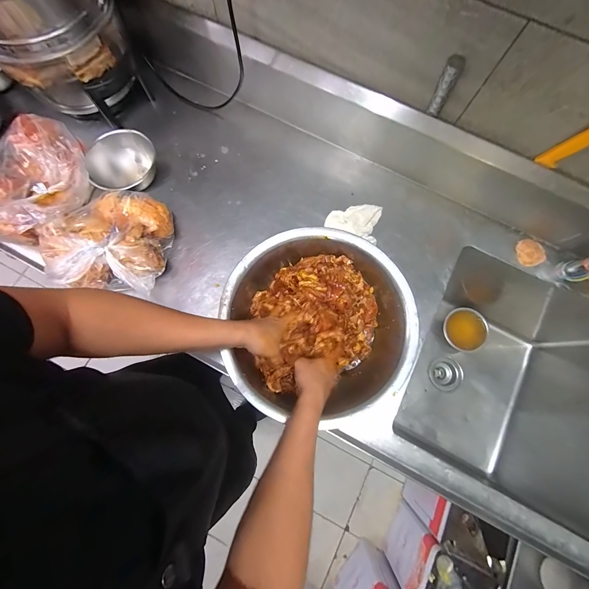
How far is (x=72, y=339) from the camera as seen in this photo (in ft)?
1.12

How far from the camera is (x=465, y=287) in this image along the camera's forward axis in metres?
0.96

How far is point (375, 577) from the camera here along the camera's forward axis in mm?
1112

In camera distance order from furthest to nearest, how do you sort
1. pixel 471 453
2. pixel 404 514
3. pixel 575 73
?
1. pixel 404 514
2. pixel 471 453
3. pixel 575 73

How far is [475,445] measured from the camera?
94.3cm

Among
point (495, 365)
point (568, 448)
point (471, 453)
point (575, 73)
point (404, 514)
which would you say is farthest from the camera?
point (404, 514)

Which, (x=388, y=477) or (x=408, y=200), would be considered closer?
(x=408, y=200)

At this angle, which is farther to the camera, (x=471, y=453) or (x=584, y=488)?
(x=471, y=453)

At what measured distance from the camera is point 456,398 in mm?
969

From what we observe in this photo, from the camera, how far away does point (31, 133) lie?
0.64m

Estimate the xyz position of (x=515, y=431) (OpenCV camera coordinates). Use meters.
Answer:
(0.764, 0.474, 0.942)

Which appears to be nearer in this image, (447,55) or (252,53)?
(447,55)

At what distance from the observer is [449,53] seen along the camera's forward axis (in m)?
0.50

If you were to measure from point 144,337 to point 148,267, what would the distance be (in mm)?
275

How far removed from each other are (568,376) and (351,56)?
3.673 ft

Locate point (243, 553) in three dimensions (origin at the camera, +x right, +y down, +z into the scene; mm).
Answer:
(-60, 304, 319)

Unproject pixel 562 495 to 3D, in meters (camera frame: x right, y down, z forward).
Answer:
(0.710, 0.533, 0.721)

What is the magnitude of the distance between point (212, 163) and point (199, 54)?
0.29 metres

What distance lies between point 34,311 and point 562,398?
131.0cm

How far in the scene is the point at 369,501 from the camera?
1331mm

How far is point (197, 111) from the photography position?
76.6 centimetres

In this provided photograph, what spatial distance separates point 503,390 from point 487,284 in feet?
1.39

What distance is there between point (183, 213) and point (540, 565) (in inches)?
64.67
